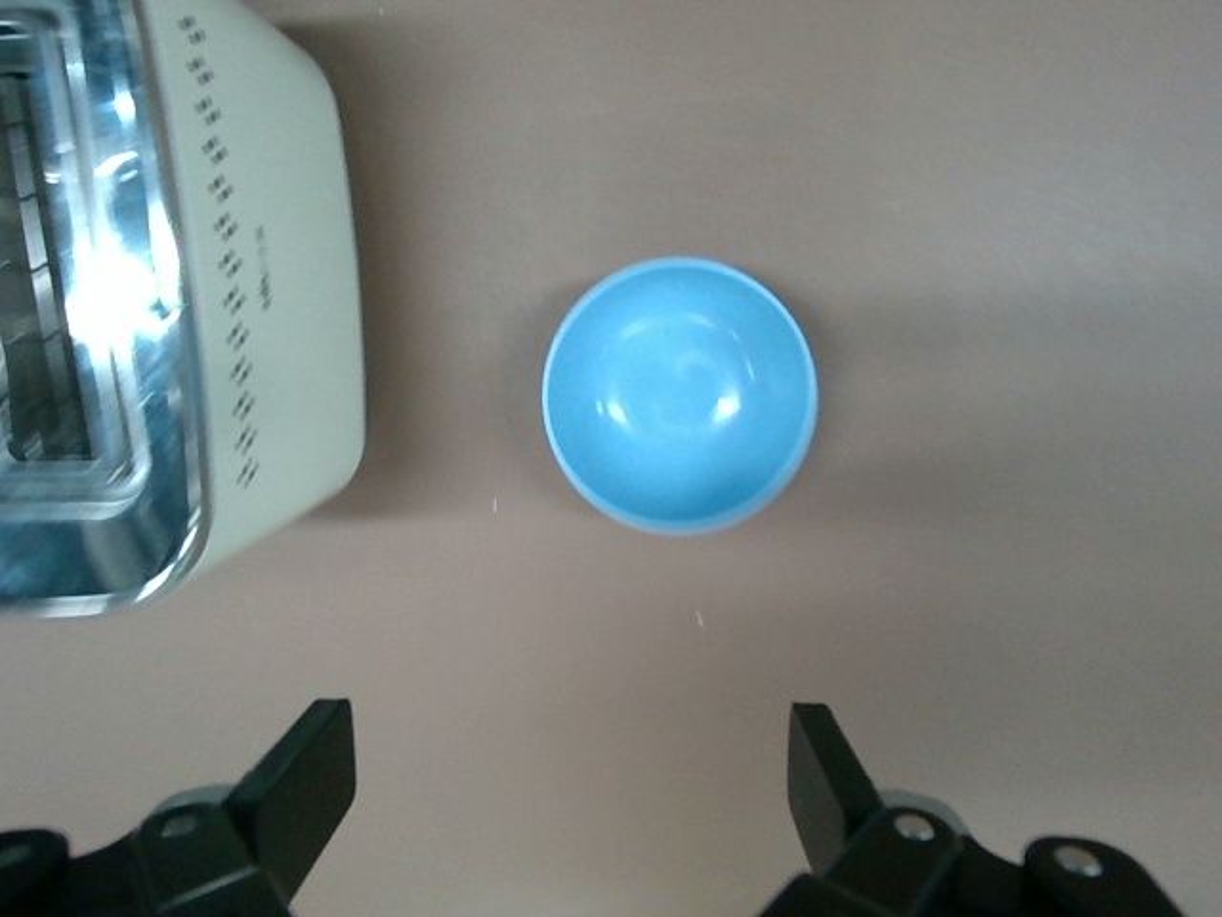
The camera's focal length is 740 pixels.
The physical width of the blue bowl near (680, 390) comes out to 0.139 meters.
